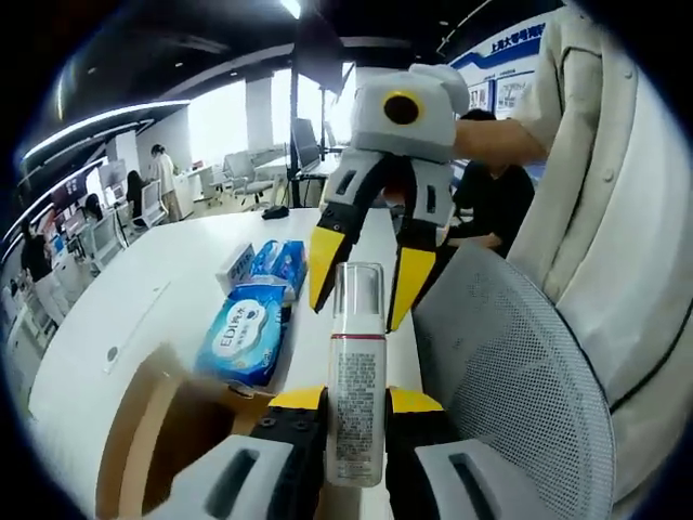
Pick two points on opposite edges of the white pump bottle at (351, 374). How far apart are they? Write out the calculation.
Real size: about 2.7 cm
Edge pixels: (328, 374), (386, 375)
Apparent size = sqrt((386 - 328)^2 + (375 - 374)^2) = 58 px
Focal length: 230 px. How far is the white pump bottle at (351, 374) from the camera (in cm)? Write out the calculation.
Depth = focal length * real size / apparent size = 230 * 2.7 / 58 = 10.7 cm
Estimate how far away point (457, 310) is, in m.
0.295
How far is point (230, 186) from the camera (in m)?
3.484
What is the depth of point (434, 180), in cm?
14.4
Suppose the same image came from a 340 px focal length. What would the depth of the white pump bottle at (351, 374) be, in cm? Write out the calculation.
Depth = focal length * real size / apparent size = 340 * 2.7 / 58 = 15.8 cm
